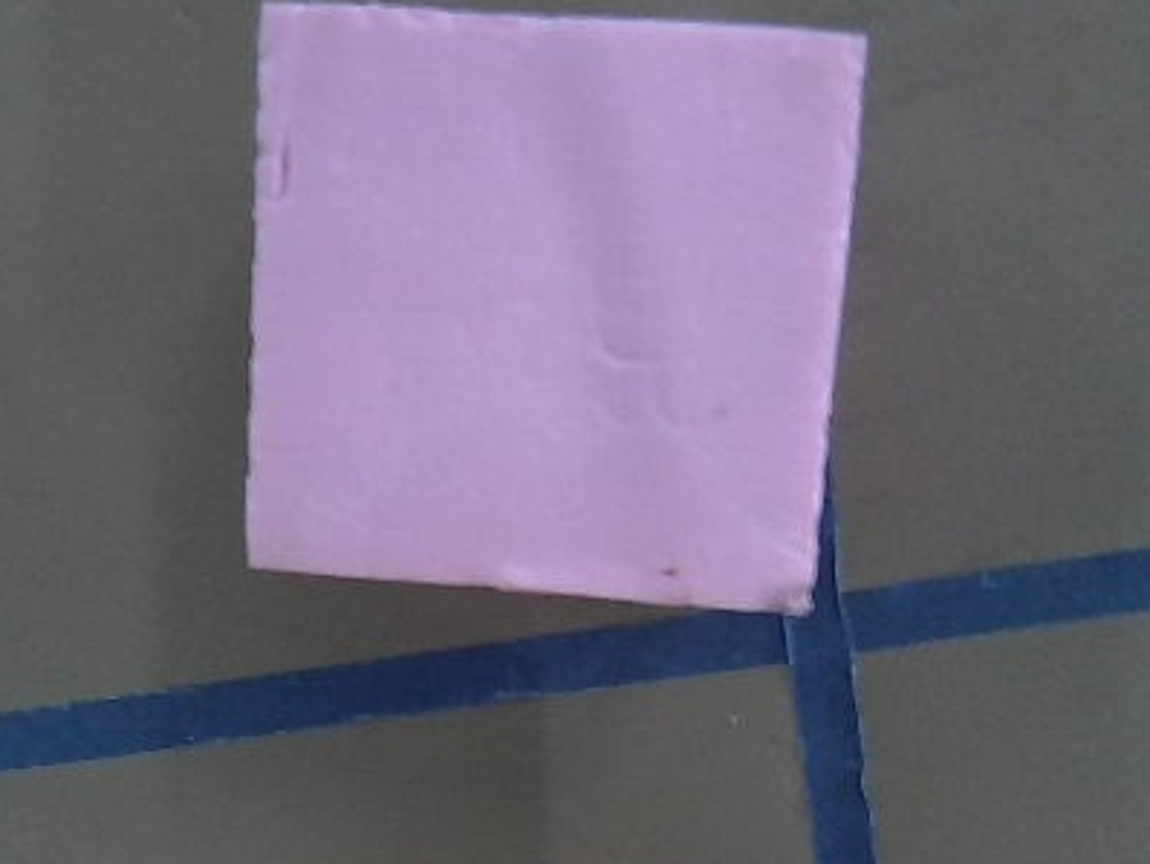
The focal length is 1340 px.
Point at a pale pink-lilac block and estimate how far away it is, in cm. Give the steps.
Pixel: (544, 345)
Endpoints: (252, 289), (838, 323)
Apparent size = sqrt((838 - 252)^2 + (323 - 289)^2) = 587 px
Physical size: about 6.2 cm
Depth = focal length * physical size / apparent size = 1340 * 6.2 / 587 = 14.2 cm
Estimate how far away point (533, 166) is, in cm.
14.1
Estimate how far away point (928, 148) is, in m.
0.19
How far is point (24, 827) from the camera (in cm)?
21.7
